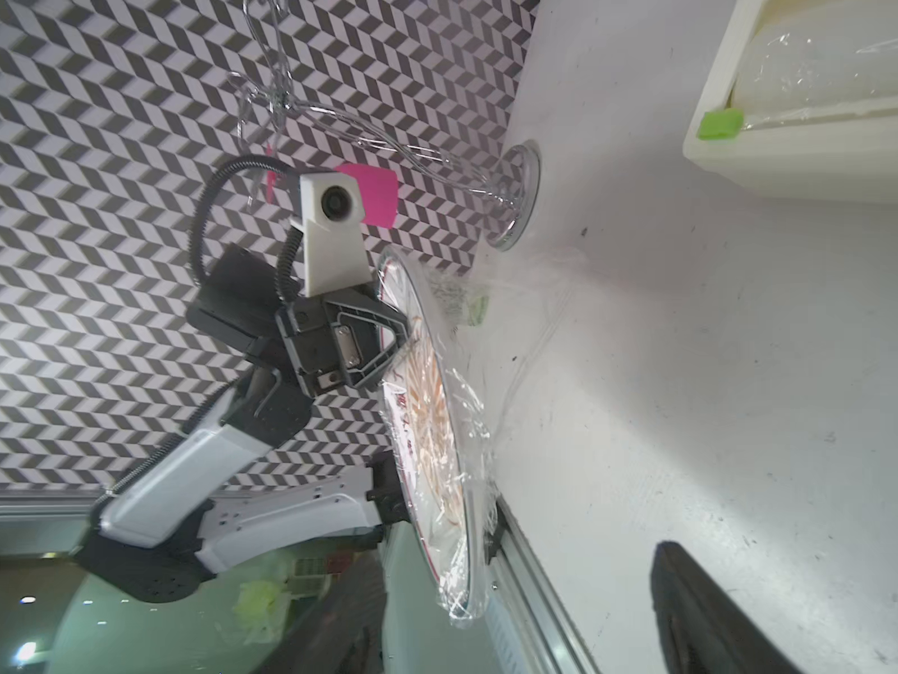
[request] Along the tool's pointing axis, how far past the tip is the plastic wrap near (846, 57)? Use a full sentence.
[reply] Looking down the gripper's axis, the fingertips are behind the plastic wrap near (846, 57) by 110 mm.
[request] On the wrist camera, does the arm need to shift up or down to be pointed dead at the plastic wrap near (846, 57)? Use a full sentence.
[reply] In the gripper's camera frame, the direction toward the plastic wrap near (846, 57) is up.
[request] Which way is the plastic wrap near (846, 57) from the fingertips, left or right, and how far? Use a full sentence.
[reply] Relative to the jaws, the side-to-side position of the plastic wrap near (846, 57) is 132 mm to the right.
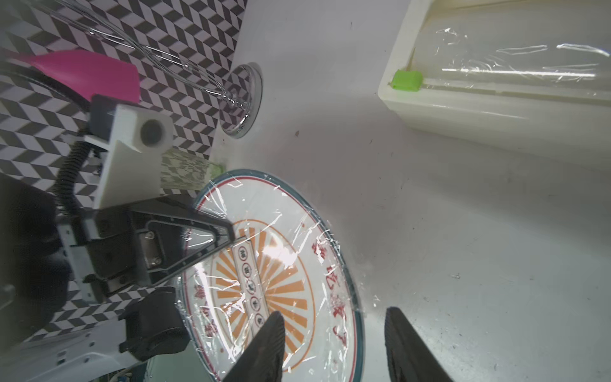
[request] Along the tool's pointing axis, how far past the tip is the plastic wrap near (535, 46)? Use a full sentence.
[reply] Looking down the gripper's axis, the fingertips are behind the plastic wrap near (535, 46) by 76 mm.
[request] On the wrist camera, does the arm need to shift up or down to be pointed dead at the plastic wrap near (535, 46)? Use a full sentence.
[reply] In the gripper's camera frame, the direction toward the plastic wrap near (535, 46) is up.
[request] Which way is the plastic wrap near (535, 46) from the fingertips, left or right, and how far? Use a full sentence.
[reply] Relative to the jaws, the side-to-side position of the plastic wrap near (535, 46) is 115 mm to the right.
